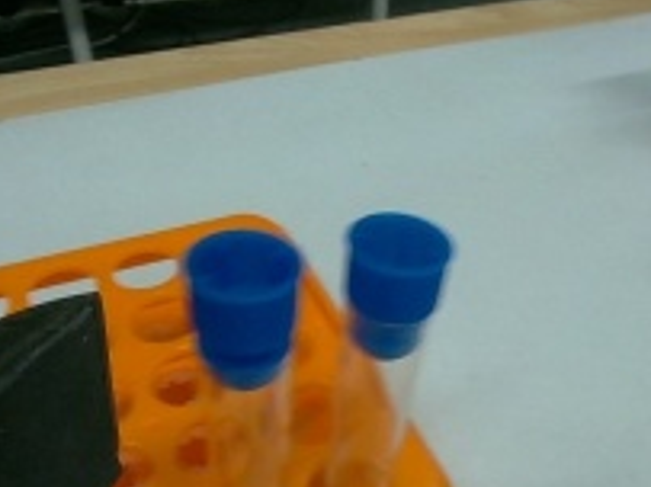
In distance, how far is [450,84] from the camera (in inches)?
16.06

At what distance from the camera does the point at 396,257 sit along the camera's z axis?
0.10 meters

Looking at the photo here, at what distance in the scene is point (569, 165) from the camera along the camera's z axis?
0.34 m

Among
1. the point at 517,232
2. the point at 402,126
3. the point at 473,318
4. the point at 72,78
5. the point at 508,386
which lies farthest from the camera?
the point at 72,78

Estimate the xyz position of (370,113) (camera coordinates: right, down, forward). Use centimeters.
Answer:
(2.5, -6.9, 37.8)

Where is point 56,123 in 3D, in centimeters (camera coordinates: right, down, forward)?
(-13.3, -5.9, 36.5)

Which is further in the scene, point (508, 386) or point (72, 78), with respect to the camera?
point (72, 78)

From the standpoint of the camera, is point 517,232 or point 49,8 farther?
point 49,8

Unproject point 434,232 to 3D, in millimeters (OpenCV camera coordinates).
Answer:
(17, -2, 109)

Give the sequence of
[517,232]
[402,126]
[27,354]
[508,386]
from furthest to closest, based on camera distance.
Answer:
[402,126] > [517,232] > [508,386] > [27,354]

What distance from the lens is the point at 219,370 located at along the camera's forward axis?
0.10 m

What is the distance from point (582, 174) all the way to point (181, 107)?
0.685 feet

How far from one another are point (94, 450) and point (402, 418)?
60 mm

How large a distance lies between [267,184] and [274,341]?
9.07 inches

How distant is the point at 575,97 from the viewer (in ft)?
1.31

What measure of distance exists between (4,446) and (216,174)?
0.27 metres

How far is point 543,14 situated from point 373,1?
135.1 centimetres

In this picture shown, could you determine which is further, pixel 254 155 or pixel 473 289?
pixel 254 155

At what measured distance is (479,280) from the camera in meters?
0.27

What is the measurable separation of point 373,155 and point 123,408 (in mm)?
208

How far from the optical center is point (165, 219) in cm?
30.3

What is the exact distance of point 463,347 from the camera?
0.24 metres

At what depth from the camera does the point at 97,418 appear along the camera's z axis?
3.26 inches
